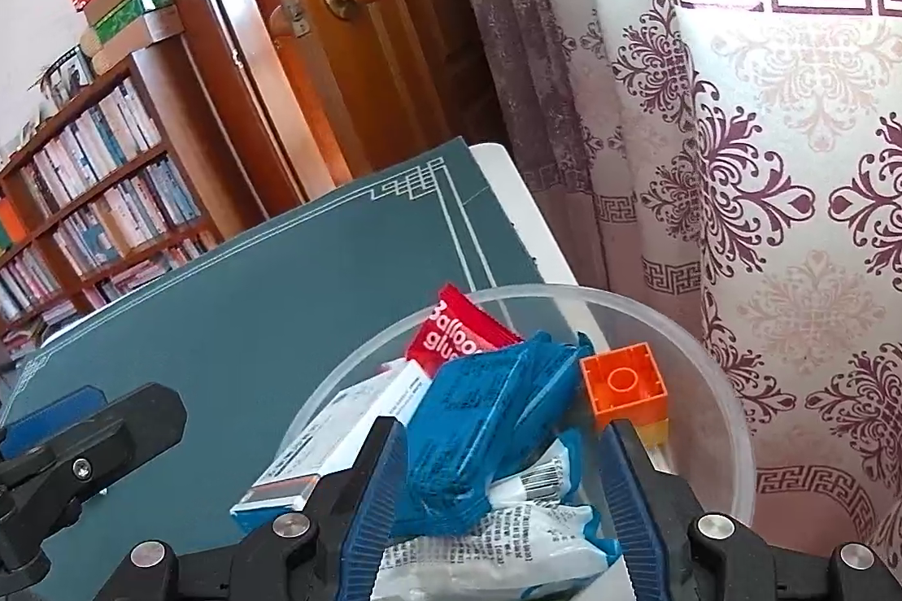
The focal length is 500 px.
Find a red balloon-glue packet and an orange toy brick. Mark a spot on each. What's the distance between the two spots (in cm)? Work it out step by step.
Red balloon-glue packet: at (455, 337), depth: about 25.5 cm
Orange toy brick: at (625, 386), depth: about 21.1 cm
Difference across the image: about 8.0 cm
Depth difference = 25.5 - 21.1 = 4.4 cm
Total distance = sqrt(difference across the image^2 + depth difference^2) = sqrt(8.0^2 + 4.4^2) = 9.1 cm
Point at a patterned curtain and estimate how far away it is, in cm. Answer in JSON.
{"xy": [865, 203], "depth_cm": 20.0}
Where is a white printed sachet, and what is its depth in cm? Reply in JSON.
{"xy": [499, 553], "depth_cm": 15.6}
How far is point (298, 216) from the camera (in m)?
0.53
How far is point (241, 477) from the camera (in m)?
0.27
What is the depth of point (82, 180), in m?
1.13
